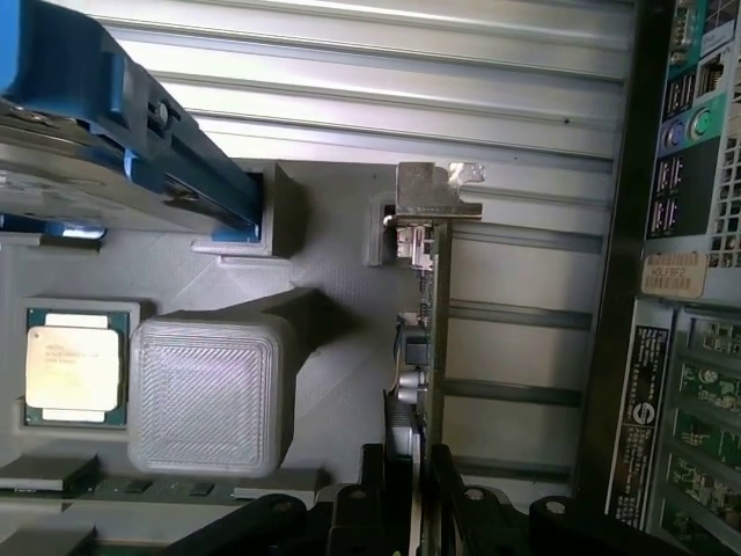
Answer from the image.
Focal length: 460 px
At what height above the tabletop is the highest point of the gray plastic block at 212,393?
It reaches 141 millimetres.
